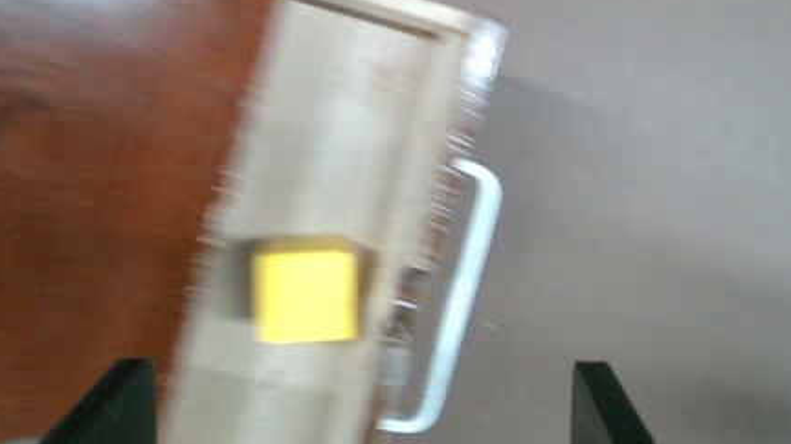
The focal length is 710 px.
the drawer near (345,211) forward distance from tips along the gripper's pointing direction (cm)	27.3
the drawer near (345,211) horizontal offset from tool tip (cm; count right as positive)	-2.8
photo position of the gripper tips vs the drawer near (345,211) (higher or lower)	lower
